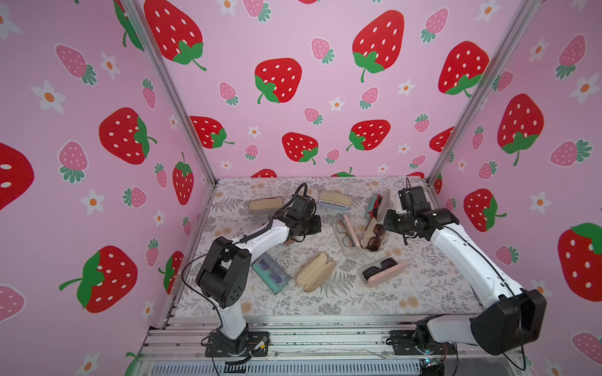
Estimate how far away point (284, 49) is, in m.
0.806
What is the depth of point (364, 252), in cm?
96.8
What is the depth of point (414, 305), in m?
0.838
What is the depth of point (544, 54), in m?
0.667
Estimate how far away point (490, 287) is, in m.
0.430
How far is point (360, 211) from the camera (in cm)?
110.8
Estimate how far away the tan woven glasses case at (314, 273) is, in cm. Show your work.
Opposite edges: (301, 286), (327, 260)
Real span ~ 14.4 cm
Span in the image = sqrt((327 - 301)**2 + (286 - 260)**2) = 37 px
Focal length ~ 230 px
Depth = focal length * real span / span in the image = 230 * 14.4 / 37 = 89.5 cm
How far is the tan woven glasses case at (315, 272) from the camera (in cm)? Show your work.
Opposite edges: (306, 263), (324, 281)
Real span ~ 9.4 cm
Span in the image = sqrt((324 - 306)**2 + (281 - 263)**2) = 25 px
Depth = focal length * real span / span in the image = 230 * 9.4 / 25 = 86.5 cm
